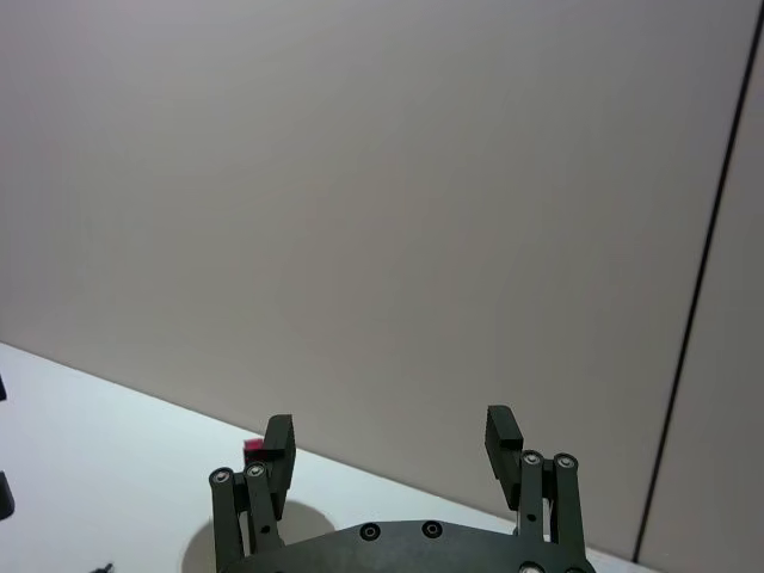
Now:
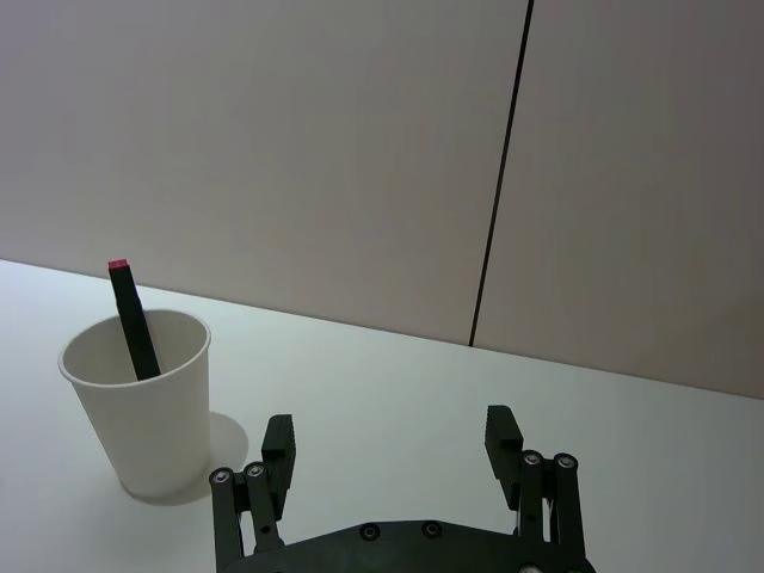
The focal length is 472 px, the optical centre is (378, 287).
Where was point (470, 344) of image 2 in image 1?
[637, 559]
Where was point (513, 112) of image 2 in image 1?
[702, 289]
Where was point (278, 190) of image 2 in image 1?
[413, 350]
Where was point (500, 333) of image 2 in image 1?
[681, 553]
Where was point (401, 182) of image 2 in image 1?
[556, 354]
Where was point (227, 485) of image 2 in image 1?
on the gripper
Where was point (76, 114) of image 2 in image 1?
[226, 261]
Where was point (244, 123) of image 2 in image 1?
[385, 280]
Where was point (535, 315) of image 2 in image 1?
[735, 538]
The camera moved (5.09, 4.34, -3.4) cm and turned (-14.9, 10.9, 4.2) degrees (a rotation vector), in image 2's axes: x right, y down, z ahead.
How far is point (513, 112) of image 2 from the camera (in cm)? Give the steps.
Match in image 1: (702, 289)
Lens distortion: small
With the camera's turn undone = (702, 289) rotated by (14.9, -10.9, -4.2) degrees = (588, 150)
Parallax in x = 588 − 513 = 75 px
Pixels from centre = 588 − 378 = 210 px
Depth = (focal length × move right − pixels from centre × move ahead) / parallax = (472 × 5.09 − 210 × (-3.4)) / 75 = (2402.48 − (-714)) / 75 = 3116.48 / 75 = 41.6 cm
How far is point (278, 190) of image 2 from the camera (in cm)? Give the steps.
Match in image 1: (413, 350)
Lens distortion: small
With the camera's turn undone = (413, 350) rotated by (14.9, -10.9, -4.2) degrees = (322, 227)
Parallax in x = 322 − 278 = 44 px
Pixels from centre = 322 − 378 = -56 px
Depth = (focal length × move right − pixels from centre × move ahead) / parallax = (472 × 5.09 − (-56) × (-3.4)) / 44 = (2402.48 − 190.4) / 44 = 2212.08 / 44 = 50.3 cm
